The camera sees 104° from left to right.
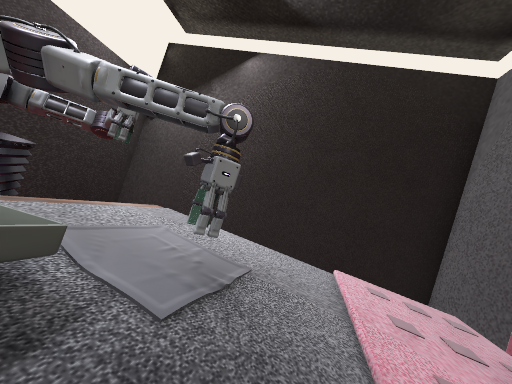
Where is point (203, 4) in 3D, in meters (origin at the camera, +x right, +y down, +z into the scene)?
(-0.590, -2.106, 2.271)

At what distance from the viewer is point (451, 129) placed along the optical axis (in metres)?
1.67

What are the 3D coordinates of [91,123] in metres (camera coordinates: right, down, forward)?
(-0.750, -0.312, 0.921)

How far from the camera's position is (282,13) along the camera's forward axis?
6.788 feet

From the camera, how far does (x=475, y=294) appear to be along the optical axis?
122.3 centimetres

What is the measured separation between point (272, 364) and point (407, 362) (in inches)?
7.54

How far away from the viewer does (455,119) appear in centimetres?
167.4

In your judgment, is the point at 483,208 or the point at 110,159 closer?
the point at 483,208

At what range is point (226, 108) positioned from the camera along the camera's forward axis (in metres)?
0.41

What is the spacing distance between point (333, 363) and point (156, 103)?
51.1 cm

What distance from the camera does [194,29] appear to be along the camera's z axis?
2704 mm

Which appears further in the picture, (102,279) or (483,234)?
(483,234)

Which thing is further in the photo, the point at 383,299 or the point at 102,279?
the point at 383,299

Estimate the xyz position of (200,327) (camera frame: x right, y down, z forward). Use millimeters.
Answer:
(-65, 158, 236)

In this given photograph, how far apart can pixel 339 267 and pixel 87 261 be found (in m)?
1.88

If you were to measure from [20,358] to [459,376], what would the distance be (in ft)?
1.58

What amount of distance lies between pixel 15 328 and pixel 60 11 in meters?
2.46

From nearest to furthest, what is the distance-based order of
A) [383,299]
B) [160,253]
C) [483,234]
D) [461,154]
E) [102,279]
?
1. [102,279]
2. [160,253]
3. [383,299]
4. [483,234]
5. [461,154]

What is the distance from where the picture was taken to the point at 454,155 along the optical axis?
5.410 ft

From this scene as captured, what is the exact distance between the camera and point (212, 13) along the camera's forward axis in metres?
2.35

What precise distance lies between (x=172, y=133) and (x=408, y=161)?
2.44 meters

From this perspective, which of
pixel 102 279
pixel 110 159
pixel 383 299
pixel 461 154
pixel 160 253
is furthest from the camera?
pixel 110 159

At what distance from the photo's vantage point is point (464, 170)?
1621mm
